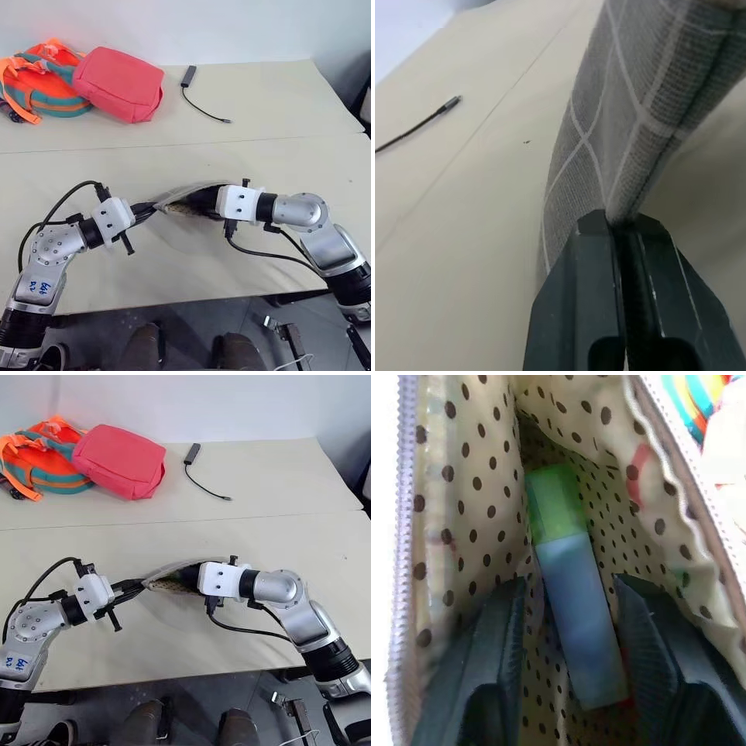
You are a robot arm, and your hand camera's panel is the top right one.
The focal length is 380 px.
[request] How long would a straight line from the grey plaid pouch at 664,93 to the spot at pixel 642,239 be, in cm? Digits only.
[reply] 2.7
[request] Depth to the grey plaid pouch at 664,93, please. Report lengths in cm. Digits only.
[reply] 6.0
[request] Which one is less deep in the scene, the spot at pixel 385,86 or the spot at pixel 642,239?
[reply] spot at pixel 642,239
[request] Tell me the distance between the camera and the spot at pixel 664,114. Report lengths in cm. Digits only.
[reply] 6.2
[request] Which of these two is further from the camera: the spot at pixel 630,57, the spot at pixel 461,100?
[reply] spot at pixel 461,100
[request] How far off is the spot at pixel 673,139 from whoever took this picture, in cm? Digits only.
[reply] 6.4
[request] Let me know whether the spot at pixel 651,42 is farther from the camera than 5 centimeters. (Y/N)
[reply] Y
